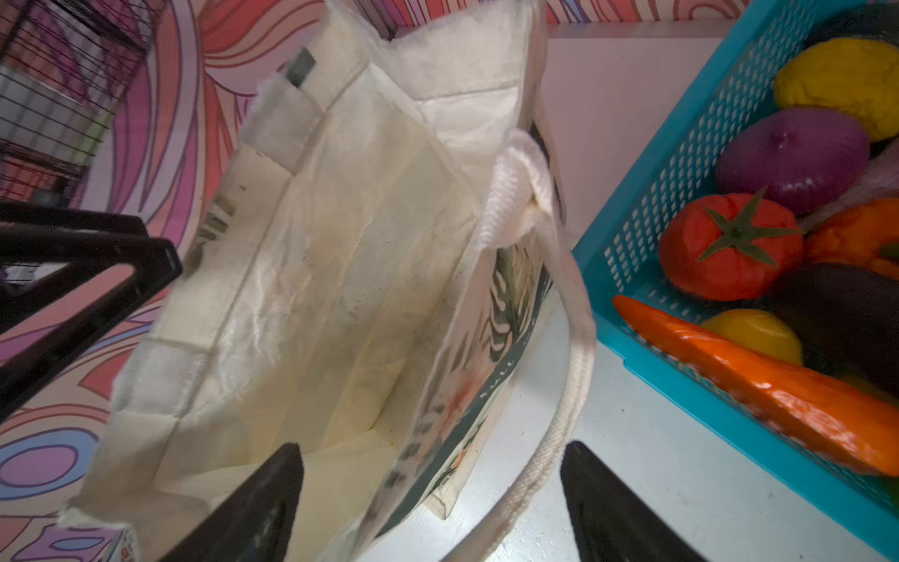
<question>gripper to the tomato @ column 728, row 244: go left or go right? Tell me briefly.</question>
<answer>Right, judging by the image.</answer>
<question>Tell me the distance from the viewpoint to the tomato @ column 728, row 244. Tell me briefly.</question>
<answer>8.4 in, roughly.</answer>
<question>how far to the teal basket @ column 725, row 100 from gripper tips in each direction
Tell me briefly.</question>
<answer>Head 8.5 in right, 3.7 in up and 7.6 in forward.</answer>
<question>Looking down the gripper's axis, how far ahead of the tips is the tote bag @ column 388, row 287? Tell me briefly.</question>
<answer>Looks like 6.5 in.</answer>
<question>Would the tool's pointing direction hit within 0.8 in of the tote bag @ column 388, row 287?</question>
<answer>No.</answer>
